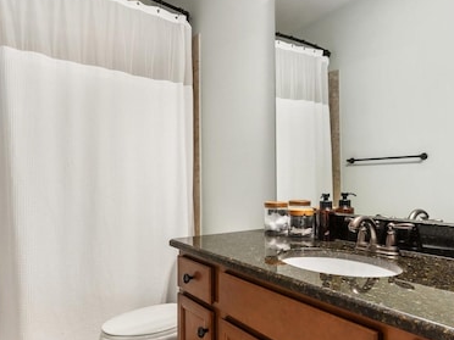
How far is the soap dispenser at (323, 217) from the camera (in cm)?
149.7
